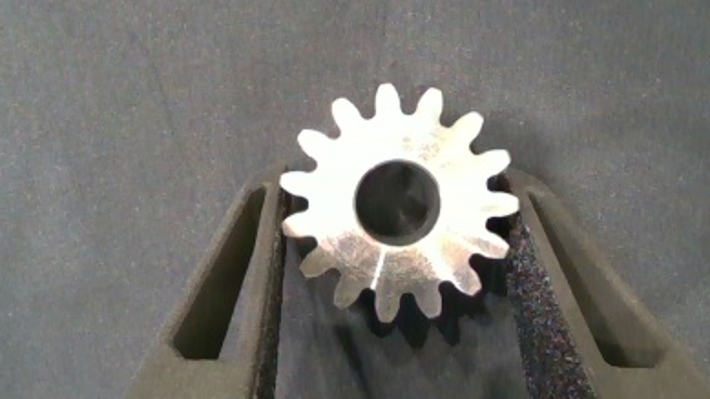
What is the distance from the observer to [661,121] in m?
0.129

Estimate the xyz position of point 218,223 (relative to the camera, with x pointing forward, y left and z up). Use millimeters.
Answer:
(132, 31, -5)

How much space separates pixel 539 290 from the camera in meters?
0.095

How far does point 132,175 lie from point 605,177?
0.104 metres

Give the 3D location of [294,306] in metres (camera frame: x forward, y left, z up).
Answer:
(0.132, 0.014, -0.024)

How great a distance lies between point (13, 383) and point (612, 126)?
14.7 centimetres

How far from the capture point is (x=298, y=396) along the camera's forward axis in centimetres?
13.3

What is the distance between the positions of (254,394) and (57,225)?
0.277 feet

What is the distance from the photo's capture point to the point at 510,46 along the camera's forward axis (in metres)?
0.128

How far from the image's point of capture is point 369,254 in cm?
10.9

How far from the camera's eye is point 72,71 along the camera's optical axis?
0.131 meters

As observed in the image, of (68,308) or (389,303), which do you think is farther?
(68,308)

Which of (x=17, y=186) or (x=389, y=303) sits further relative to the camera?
(x=17, y=186)

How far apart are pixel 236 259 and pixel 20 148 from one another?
0.223ft

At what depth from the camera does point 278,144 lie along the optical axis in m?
0.130

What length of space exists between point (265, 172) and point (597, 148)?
7.2 centimetres

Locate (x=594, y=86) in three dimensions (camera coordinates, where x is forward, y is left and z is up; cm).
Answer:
(12.8, -5.1, 2.4)

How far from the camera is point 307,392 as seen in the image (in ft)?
0.436

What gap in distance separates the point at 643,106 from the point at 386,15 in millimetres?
59

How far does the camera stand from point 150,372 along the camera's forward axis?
7.3cm
